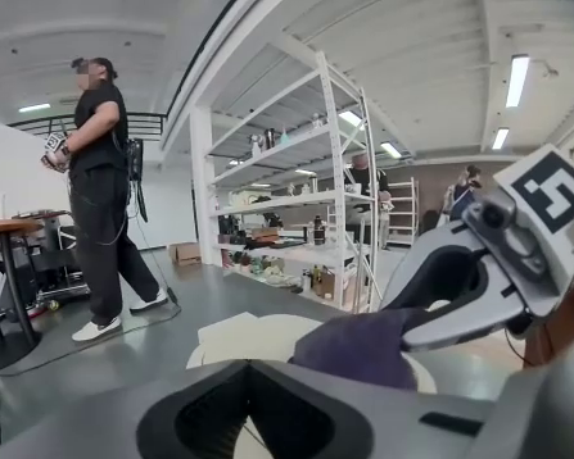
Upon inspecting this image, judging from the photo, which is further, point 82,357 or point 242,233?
point 242,233

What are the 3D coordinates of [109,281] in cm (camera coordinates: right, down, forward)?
(-92.0, 24.5, 72.5)

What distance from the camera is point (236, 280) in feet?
6.125

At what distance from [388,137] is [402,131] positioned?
0.388 meters

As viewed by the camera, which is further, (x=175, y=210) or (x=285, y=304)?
(x=175, y=210)

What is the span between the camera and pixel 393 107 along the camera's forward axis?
326.8 cm

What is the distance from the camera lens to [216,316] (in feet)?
3.572

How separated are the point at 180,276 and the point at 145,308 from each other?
0.927 m

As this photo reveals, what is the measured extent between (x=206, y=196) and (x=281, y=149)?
1.462 m

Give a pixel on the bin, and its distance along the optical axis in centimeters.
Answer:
[240, 333], 24.8 centimeters

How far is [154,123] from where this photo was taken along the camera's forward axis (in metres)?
4.135

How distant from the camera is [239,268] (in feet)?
8.480

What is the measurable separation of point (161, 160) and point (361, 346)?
17.640 feet

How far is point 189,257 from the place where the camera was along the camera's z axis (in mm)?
2584

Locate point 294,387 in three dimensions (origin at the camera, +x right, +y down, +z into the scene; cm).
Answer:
(0.6, 6.8, 6.8)

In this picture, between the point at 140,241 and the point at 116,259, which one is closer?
the point at 116,259

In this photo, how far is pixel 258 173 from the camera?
2291 millimetres

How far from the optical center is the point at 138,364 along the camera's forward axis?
55.5cm

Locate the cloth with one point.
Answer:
[358, 348]
